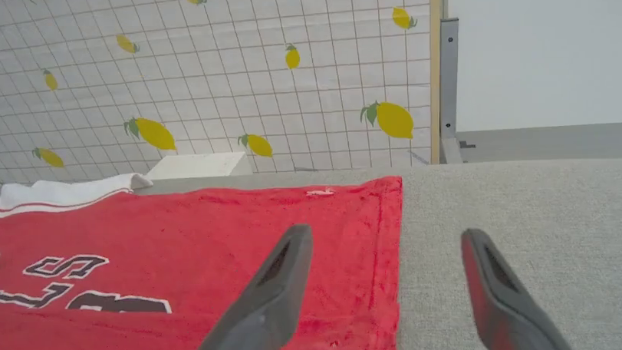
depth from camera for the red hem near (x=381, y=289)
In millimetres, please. Somewhere near 233mm.
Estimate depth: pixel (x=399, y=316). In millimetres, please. I'd estimate 219mm.
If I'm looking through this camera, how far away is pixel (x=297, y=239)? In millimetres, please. Around 101mm.
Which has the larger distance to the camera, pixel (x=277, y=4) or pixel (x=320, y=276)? Looks like pixel (x=277, y=4).
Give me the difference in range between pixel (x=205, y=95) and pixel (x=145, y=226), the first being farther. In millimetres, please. Just about 577mm.
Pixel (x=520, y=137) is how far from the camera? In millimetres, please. Close to 1019mm.
